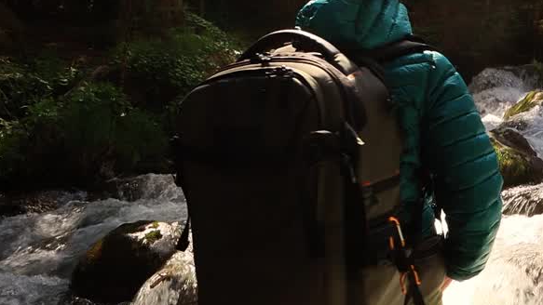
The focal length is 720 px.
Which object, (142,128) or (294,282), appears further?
(142,128)

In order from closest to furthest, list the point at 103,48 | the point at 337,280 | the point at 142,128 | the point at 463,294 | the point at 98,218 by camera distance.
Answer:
the point at 337,280 < the point at 463,294 < the point at 98,218 < the point at 142,128 < the point at 103,48

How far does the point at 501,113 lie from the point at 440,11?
3.94 meters

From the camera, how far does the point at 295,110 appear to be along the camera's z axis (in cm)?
165

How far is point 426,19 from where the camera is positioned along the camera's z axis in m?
17.1

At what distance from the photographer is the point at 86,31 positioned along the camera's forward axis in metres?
16.2

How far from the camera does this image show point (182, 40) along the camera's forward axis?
12661 millimetres

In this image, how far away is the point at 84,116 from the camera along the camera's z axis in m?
9.88

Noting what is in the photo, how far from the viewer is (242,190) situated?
1.73 meters

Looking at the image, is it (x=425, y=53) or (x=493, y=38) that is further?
(x=493, y=38)

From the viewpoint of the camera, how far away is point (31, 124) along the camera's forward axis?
9.82 metres

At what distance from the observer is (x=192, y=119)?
1808 millimetres

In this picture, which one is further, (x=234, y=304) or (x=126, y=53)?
(x=126, y=53)

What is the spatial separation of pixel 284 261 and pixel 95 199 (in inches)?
310

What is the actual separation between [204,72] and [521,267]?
7.64m

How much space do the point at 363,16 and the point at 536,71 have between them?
1448 cm

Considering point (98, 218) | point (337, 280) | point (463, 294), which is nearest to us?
point (337, 280)

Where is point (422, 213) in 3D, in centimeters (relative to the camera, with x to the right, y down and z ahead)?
(40, 16, 191)

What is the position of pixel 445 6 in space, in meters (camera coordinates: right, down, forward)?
(4.20, -3.54, 17.01)

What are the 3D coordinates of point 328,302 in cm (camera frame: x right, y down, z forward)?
(13, 35, 169)

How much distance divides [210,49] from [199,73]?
0.81 meters

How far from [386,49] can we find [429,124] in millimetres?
224

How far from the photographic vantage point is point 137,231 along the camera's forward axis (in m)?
6.75
